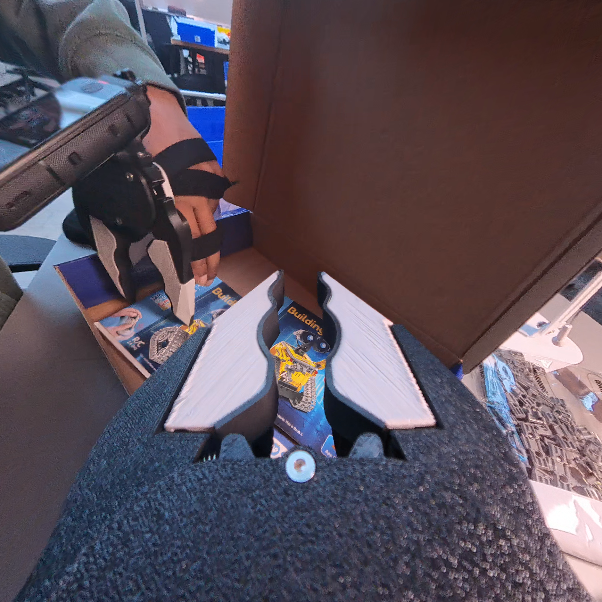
pixel <395, 101>/pixel <238, 208> closer to camera = Pixel <395, 101>
pixel <201, 45> depth (from camera) = 212.3 centimetres
depth reading for pixel <324, 536> = 4.3 centimetres
sensor-to-pixel <497, 165> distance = 17.2 centimetres
